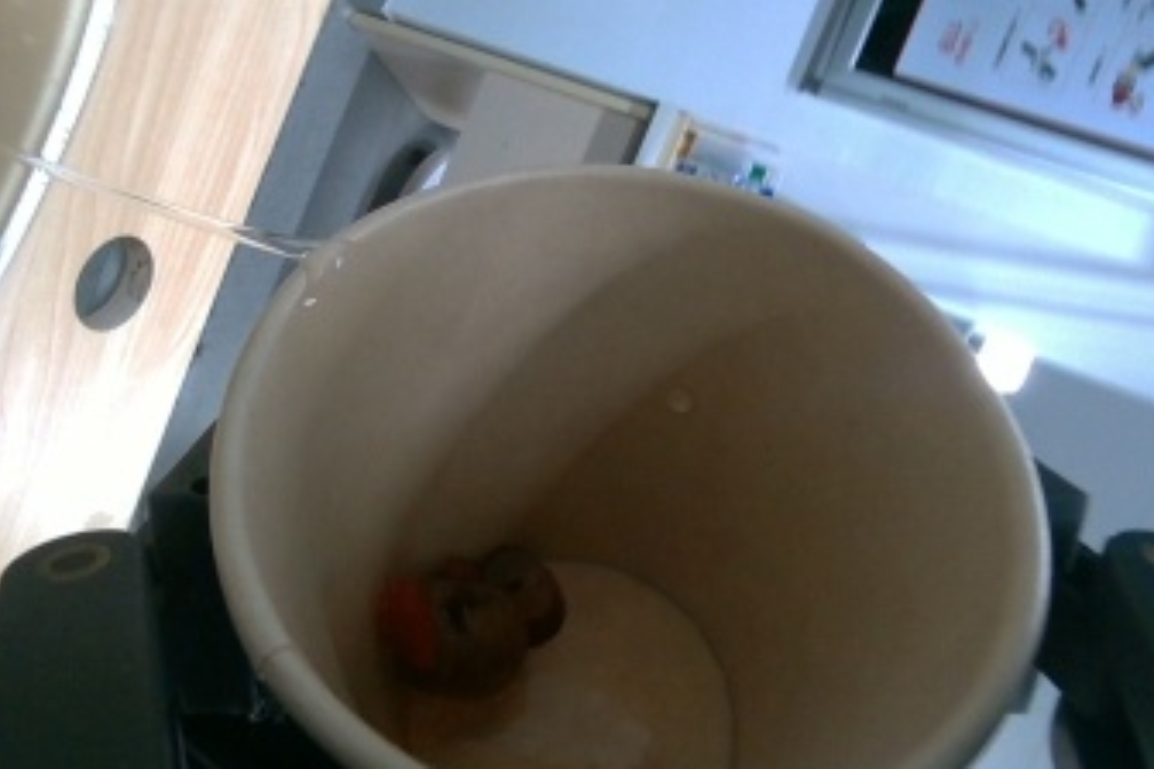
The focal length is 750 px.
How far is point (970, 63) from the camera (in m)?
1.32
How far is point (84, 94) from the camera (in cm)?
14.9
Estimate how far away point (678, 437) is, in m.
0.13
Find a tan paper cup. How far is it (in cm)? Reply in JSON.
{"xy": [592, 365], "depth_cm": 12.2}
